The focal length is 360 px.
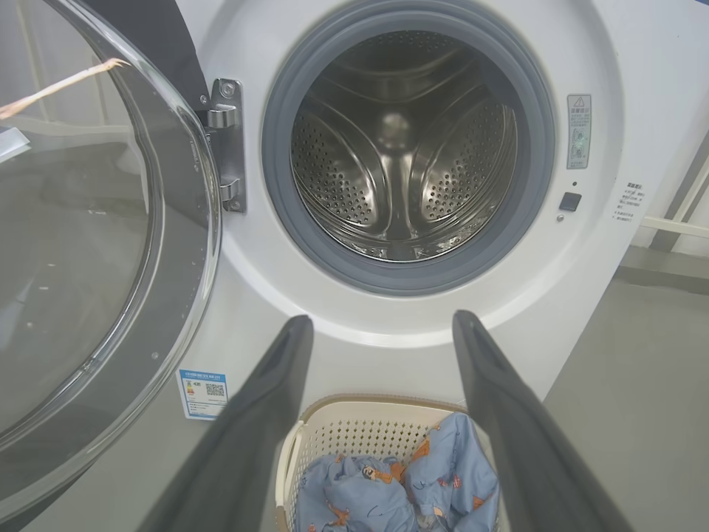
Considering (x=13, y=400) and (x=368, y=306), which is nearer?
(x=13, y=400)

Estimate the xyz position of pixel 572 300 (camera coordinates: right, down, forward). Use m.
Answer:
(0.302, 0.048, 0.475)

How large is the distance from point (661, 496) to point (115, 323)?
0.871 m

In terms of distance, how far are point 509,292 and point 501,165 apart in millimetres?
175

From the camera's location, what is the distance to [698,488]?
0.579m

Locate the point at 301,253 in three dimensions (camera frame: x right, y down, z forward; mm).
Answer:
(-67, -14, 482)

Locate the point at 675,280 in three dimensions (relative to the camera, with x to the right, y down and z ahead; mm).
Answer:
(1254, 53, 1276)

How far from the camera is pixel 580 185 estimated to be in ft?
1.374

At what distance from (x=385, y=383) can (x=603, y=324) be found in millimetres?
868

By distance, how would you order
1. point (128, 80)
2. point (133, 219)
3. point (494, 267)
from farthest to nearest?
point (494, 267) > point (133, 219) > point (128, 80)

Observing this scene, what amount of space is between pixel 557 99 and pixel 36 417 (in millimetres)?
541

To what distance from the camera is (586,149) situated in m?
0.400

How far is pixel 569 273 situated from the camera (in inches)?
17.92

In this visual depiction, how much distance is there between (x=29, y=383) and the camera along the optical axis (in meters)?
0.262

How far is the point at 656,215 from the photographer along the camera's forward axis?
53.44 inches

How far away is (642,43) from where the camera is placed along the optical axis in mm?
333

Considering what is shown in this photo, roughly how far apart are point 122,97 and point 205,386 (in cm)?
44.4

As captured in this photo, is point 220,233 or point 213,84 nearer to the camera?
point 220,233

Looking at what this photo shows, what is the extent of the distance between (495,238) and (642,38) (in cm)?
25.1

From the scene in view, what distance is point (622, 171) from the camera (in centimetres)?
39.0

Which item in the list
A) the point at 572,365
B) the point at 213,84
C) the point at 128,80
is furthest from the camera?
the point at 572,365

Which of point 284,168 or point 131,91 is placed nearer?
point 131,91

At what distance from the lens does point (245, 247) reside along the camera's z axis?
0.476 metres
